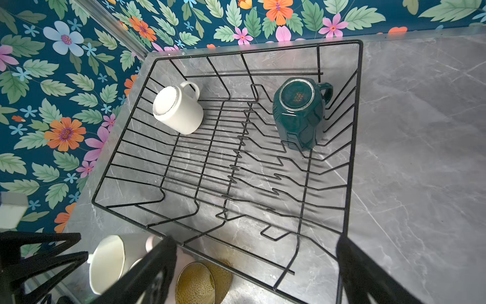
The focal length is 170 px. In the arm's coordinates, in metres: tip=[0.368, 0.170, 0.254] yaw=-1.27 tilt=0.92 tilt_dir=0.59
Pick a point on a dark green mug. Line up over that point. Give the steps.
Dark green mug: at (299, 106)
Spot straight below the gripper: (298, 232)
Error right in the image: about 0.030 m
Error up in the image: about 0.146 m
Image right, in the arm's axes = (cos(yaw), sin(yaw)) = (cos(-1.27), sin(-1.27)) = (0.296, -0.955)
Image up, in the arm's axes = (-sin(yaw), cos(yaw)) = (0.955, 0.296)
Move = error right * image right + error up * image up = 0.030 * (0.296, -0.955) + 0.146 * (0.955, 0.296) = (0.148, 0.015) m
Target = tip + move = (0.368, 0.170) + (0.148, 0.015) = (0.516, 0.185) m
Distance to move = sqrt(0.148^2 + 0.015^2) = 0.149 m
Lined up before moving (within 0.02 m)? 0.149 >= 0.02, so no
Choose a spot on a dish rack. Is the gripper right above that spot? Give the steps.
Dish rack: at (250, 202)
Spot straight below the gripper: (298, 232)
Error right in the image: about -0.086 m
Error up in the image: about 0.051 m
Image right, in the arm's axes = (cos(yaw), sin(yaw)) = (cos(-1.27), sin(-1.27)) = (0.296, -0.955)
Image up, in the arm's axes = (-sin(yaw), cos(yaw)) = (0.955, 0.296)
Move = error right * image right + error up * image up = -0.086 * (0.296, -0.955) + 0.051 * (0.955, 0.296) = (0.023, 0.097) m
Target = tip + move = (0.368, 0.170) + (0.023, 0.097) = (0.391, 0.267) m
Distance to move = sqrt(0.023^2 + 0.097^2) = 0.100 m
Lined up (within 0.02 m)? 0.100 >= 0.02, so no
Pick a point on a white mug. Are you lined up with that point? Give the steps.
White mug: at (176, 109)
Spot straight below the gripper: (298, 232)
Error right in the image: about -0.216 m
Error up in the image: about 0.219 m
Image right, in the arm's axes = (cos(yaw), sin(yaw)) = (cos(-1.27), sin(-1.27)) = (0.296, -0.955)
Image up, in the arm's axes = (-sin(yaw), cos(yaw)) = (0.955, 0.296)
Move = error right * image right + error up * image up = -0.216 * (0.296, -0.955) + 0.219 * (0.955, 0.296) = (0.145, 0.271) m
Target = tip + move = (0.368, 0.170) + (0.145, 0.271) = (0.513, 0.441) m
Distance to move = sqrt(0.145^2 + 0.271^2) = 0.307 m
Lined up (within 0.02 m)? 0.307 >= 0.02, so no
